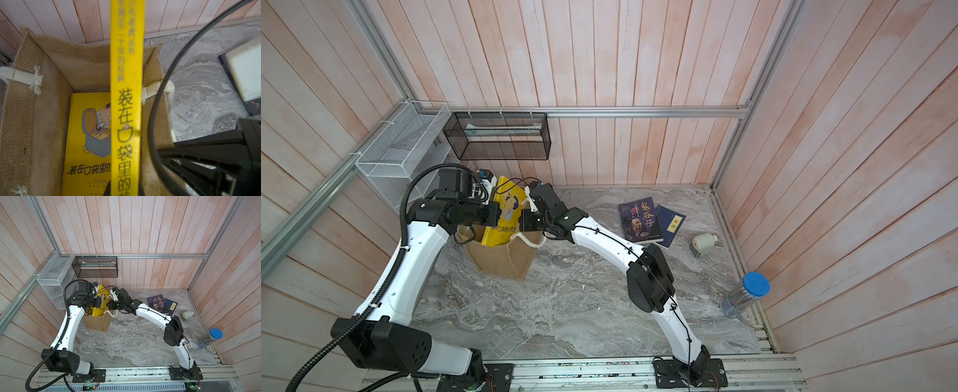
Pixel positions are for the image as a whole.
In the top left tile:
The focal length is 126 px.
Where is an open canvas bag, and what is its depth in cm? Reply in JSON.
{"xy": [18, 124], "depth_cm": 15.8}
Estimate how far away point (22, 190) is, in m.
0.142
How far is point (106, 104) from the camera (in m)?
0.277
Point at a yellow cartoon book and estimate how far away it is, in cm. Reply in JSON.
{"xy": [126, 107], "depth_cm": 5.1}
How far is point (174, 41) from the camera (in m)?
0.440
